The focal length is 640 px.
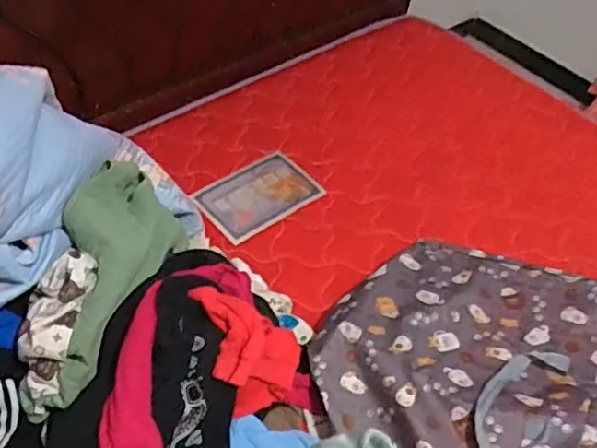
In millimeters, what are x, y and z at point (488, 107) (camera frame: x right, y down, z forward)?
(503, -309, 1716)

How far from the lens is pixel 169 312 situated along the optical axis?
96.5 centimetres

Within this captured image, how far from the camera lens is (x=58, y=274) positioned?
0.951 metres

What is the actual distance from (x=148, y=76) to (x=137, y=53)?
58mm

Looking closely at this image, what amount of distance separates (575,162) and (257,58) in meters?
0.837

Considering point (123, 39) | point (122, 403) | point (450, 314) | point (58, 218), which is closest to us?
point (122, 403)

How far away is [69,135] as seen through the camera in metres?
1.032

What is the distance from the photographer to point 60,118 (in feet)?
3.367

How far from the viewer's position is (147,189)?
111.6 cm

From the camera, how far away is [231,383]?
991 millimetres

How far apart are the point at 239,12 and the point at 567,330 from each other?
0.986 metres

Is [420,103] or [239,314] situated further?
[420,103]

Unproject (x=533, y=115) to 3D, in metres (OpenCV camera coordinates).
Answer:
(0.614, -0.283, 1.697)

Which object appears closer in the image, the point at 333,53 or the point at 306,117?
the point at 306,117

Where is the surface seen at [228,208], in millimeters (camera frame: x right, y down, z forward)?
(-150, -33, 1380)

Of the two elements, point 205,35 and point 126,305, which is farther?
point 205,35

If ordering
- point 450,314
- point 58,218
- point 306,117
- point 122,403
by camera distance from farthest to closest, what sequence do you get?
point 306,117 → point 450,314 → point 58,218 → point 122,403

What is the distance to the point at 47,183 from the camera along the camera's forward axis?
3.101 feet

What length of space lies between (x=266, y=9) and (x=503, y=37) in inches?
51.76

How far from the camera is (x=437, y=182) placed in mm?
1518

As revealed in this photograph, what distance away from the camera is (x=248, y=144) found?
1.540 metres

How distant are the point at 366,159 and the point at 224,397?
2.499ft

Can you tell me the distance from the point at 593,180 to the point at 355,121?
0.608 m
